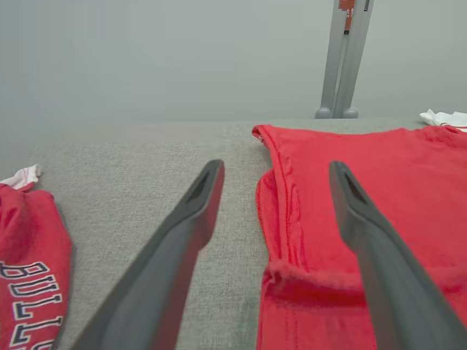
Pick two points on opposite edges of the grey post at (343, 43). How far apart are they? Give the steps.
Physical size ≈ 7.9 cm
Opposite edges: (329, 41), (364, 46)
Size in the image = √((364 − 329)² + (46 − 41)²) = 35 px
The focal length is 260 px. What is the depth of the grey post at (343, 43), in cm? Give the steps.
Depth = focal length × physical size ÷ size in the image = 260 × 7.9 ÷ 35 = 58.7 cm
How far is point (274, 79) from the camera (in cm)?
61.8
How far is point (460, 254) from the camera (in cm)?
18.3
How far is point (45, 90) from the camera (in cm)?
60.4
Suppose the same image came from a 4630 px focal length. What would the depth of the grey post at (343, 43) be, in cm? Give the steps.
Depth = focal length × physical size ÷ size in the image = 4630 × 7.9 ÷ 35 = 1045.1 cm
